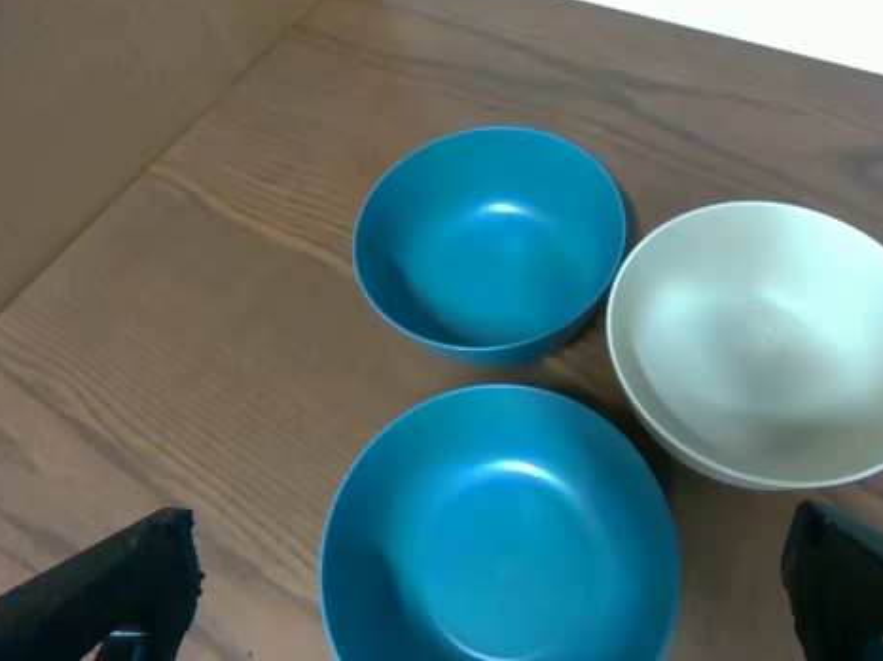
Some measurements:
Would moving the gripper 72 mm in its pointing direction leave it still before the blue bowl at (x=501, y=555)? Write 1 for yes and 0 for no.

1

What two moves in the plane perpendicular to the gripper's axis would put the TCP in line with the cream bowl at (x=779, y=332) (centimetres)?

19.0 cm right / 10.4 cm down

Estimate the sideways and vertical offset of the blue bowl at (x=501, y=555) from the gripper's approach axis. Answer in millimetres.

13 mm right / 196 mm down

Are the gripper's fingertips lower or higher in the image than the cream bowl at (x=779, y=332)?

lower

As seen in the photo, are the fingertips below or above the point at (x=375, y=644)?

above

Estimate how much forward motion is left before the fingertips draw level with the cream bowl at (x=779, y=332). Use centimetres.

27.4 cm

